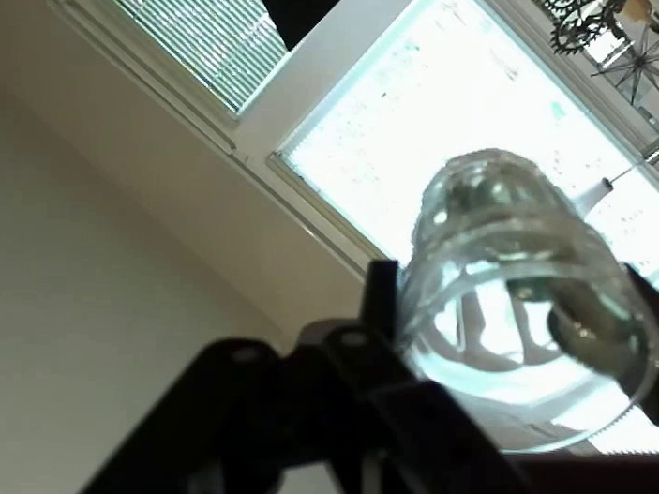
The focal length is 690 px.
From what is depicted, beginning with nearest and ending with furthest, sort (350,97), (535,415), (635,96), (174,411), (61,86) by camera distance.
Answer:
(174,411)
(535,415)
(635,96)
(350,97)
(61,86)

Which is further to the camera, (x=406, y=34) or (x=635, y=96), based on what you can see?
(x=406, y=34)

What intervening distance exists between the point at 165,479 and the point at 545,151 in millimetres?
2253

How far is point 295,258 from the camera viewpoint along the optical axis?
2.64 m

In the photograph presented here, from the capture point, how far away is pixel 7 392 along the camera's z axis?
1864mm

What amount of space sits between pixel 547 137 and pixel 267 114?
37.73 inches

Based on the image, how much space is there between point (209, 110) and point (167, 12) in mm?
352

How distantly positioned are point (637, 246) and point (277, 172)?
1.27 m

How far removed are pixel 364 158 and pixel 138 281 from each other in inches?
35.21

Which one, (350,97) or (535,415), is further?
(350,97)

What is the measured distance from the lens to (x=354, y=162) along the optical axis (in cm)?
244.5

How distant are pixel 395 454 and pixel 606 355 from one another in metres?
0.07

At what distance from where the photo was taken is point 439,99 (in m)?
2.25

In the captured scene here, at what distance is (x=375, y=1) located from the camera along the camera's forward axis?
6.910ft

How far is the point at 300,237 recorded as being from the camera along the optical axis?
2605mm

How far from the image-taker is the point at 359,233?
8.375 ft

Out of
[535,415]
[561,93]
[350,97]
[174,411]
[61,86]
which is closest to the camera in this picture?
[174,411]

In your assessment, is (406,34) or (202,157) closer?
(406,34)

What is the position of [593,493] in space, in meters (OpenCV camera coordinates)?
(0.034, 0.032, 0.088)

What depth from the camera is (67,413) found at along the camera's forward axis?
194.1 centimetres

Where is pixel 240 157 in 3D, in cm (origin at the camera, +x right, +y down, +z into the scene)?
(-31.9, -32.3, 249.8)

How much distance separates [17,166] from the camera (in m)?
2.39

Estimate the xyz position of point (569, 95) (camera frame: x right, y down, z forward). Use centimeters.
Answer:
(72.1, -45.7, 201.4)
